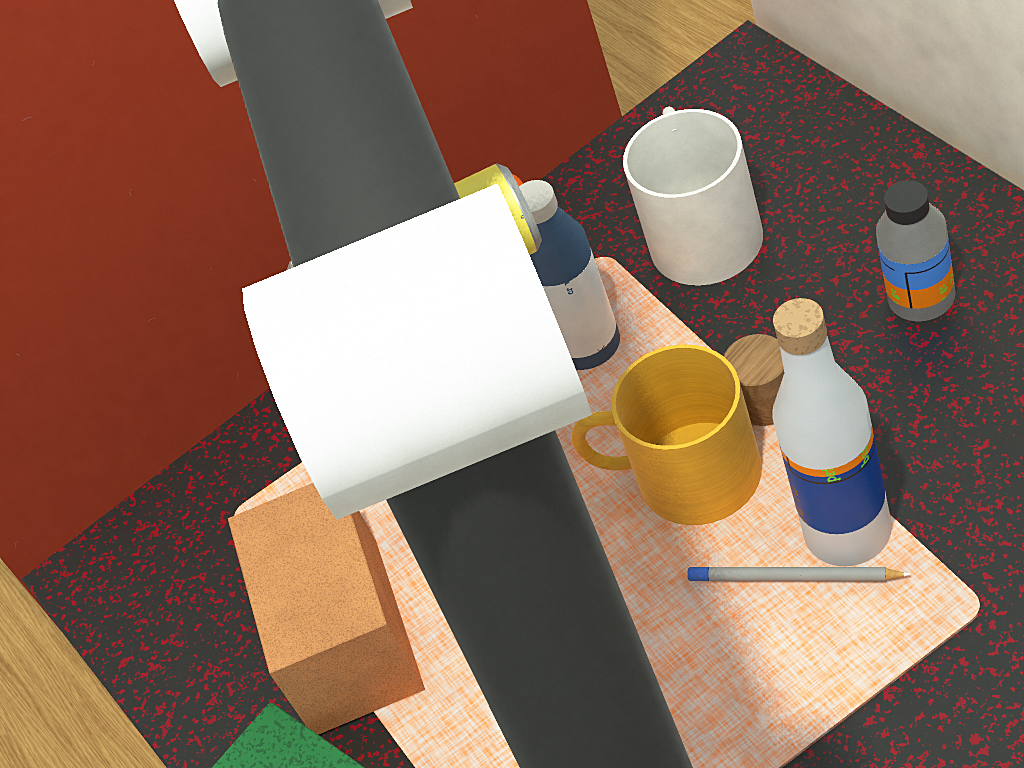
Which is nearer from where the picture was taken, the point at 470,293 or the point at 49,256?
the point at 470,293

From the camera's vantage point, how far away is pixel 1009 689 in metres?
1.282

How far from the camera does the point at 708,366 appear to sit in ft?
4.599

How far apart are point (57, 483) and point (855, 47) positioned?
2.775ft

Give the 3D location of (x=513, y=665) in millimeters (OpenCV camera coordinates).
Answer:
(1, 108, 774)

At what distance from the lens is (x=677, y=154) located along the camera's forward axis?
1559 millimetres

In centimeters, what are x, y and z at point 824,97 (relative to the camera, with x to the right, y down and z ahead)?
(25.3, -23.2, 163.8)

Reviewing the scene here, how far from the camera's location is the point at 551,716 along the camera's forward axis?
2.599 ft

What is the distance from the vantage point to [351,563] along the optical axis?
4.457 feet

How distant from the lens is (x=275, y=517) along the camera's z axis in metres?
1.399

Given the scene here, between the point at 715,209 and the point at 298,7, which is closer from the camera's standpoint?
the point at 298,7

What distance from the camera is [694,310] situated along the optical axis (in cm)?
153.7

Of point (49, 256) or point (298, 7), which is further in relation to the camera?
point (49, 256)

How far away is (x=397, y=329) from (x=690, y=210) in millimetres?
839

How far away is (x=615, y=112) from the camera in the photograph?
2118mm

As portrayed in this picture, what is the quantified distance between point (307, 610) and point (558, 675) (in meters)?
0.588

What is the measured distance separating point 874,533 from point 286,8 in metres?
0.664
